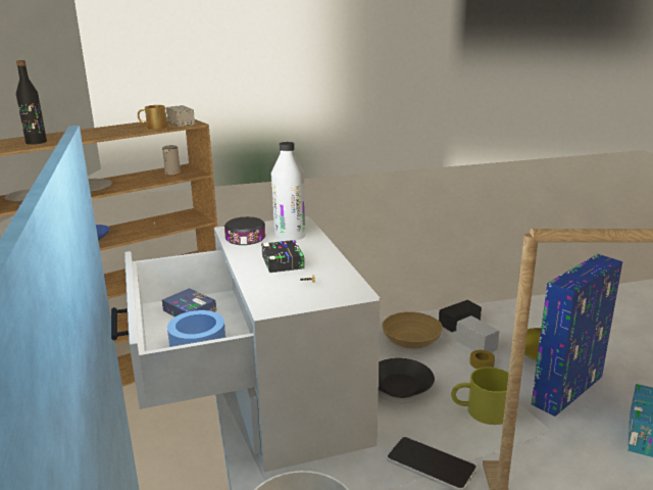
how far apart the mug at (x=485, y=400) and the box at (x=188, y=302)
approx. 62.6 centimeters
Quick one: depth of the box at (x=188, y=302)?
approx. 130.6 centimeters
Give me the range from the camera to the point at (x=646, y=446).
approx. 113.3 centimeters
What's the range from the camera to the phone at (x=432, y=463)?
approx. 111.8 centimeters
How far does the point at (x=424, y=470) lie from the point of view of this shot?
approx. 110.4 centimeters
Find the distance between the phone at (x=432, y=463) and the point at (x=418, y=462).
approx. 2.3 centimeters
